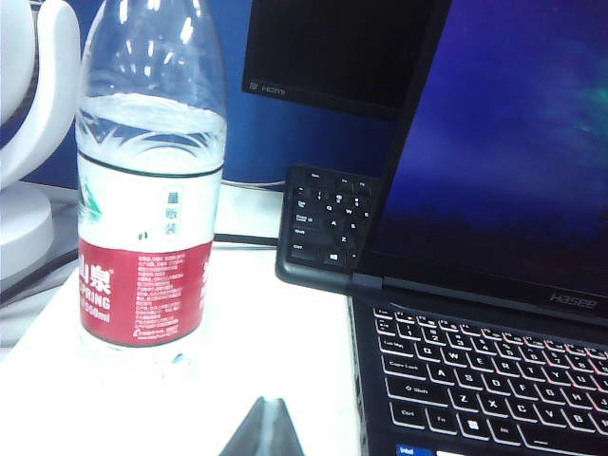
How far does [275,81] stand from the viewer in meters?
0.389

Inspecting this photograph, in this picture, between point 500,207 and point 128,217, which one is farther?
point 500,207

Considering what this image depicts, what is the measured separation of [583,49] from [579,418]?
222 millimetres

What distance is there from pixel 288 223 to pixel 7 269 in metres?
0.223

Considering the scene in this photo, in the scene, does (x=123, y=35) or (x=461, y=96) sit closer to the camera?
(x=123, y=35)

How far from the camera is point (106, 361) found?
21.7 centimetres

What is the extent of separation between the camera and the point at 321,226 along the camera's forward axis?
0.397 meters

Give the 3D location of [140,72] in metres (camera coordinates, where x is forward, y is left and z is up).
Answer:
(0.168, 0.067, 0.061)

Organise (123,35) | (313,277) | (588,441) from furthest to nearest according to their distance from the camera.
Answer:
(313,277)
(588,441)
(123,35)

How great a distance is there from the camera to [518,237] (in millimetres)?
324

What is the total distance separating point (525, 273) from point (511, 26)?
0.599ft

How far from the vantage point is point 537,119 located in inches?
11.05

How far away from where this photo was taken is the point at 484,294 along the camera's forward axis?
1.147ft

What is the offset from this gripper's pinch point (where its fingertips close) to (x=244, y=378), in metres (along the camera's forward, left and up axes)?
(0.165, 0.031, -0.052)

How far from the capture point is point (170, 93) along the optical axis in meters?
0.173

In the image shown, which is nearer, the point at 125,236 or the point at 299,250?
the point at 125,236

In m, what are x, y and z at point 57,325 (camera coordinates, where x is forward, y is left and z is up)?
(0.264, 0.155, -0.058)

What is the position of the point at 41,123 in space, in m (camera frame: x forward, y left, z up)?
(0.338, 0.211, 0.083)

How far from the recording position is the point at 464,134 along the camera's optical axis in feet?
0.943

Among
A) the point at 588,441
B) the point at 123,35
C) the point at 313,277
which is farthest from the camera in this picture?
the point at 313,277

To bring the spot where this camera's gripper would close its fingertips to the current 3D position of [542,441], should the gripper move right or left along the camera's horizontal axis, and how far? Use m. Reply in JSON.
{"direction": "right", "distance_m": 0.137}

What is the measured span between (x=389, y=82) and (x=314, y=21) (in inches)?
3.34

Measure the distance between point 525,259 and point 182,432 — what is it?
269mm

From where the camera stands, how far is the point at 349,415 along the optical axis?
251 millimetres

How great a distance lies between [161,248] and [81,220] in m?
0.039

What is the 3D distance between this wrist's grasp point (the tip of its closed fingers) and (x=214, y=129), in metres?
0.129

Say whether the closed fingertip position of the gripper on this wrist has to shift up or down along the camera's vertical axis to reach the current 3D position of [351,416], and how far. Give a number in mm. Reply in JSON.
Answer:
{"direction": "down", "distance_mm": 70}
